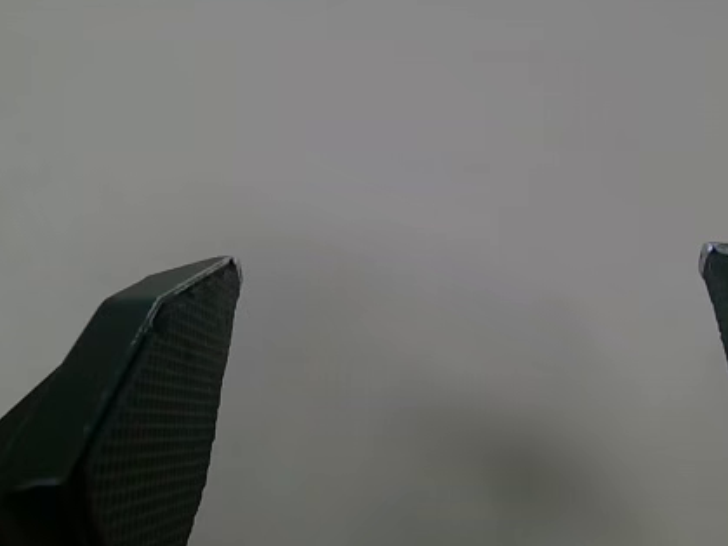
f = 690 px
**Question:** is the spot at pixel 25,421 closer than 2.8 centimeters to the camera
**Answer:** no

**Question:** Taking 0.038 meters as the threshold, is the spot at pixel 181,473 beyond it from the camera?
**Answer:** yes

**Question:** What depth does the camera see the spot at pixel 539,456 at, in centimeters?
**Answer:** 10.8 centimeters

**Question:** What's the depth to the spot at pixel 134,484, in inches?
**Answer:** 2.7 inches

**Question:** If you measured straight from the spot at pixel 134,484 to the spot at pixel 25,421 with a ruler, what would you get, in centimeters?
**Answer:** 1.2 centimeters

